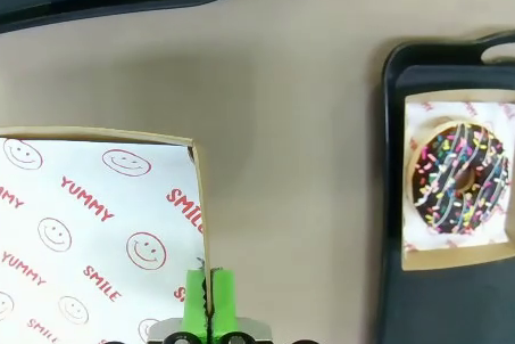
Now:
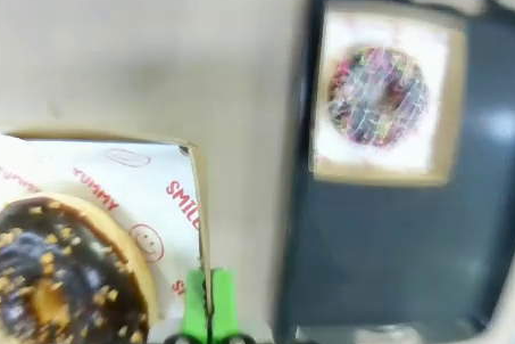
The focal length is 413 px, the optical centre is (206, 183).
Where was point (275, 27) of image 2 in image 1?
[350, 114]
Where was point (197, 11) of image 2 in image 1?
[266, 106]
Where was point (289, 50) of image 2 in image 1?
[366, 137]
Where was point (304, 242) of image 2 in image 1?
[390, 322]
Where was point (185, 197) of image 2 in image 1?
moved
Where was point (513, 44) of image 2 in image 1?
out of view
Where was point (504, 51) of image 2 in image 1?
out of view
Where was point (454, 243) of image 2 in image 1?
out of view
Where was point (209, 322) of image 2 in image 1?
on the gripper
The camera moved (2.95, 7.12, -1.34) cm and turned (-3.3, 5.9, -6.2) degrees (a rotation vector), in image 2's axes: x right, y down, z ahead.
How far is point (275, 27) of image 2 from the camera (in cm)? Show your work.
Same point in image 1: (350, 114)
Lens distortion: too large to triangulate
Depth by eye ≈ 33.6 cm
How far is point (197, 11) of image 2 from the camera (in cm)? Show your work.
Same point in image 1: (266, 106)
Lens distortion: too large to triangulate
Depth by eye ≈ 33.4 cm
